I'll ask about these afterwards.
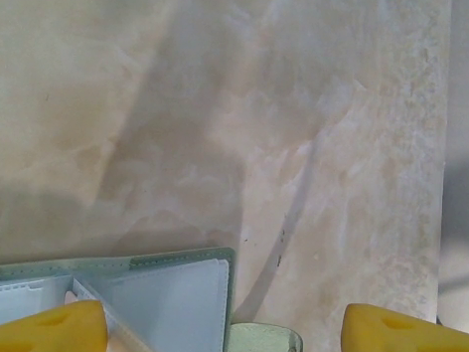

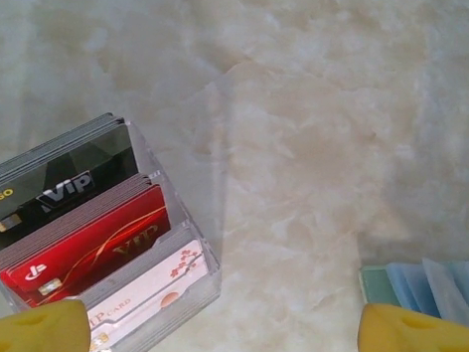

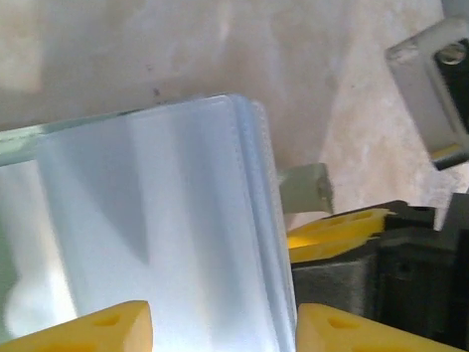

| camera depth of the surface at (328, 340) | 2.8 inches |
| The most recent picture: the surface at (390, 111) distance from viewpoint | 11.2 inches |
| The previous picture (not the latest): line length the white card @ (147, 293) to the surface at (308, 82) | 9.1 inches |
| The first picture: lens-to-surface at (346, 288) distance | 11.4 inches |
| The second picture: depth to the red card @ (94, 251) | 8.2 inches |
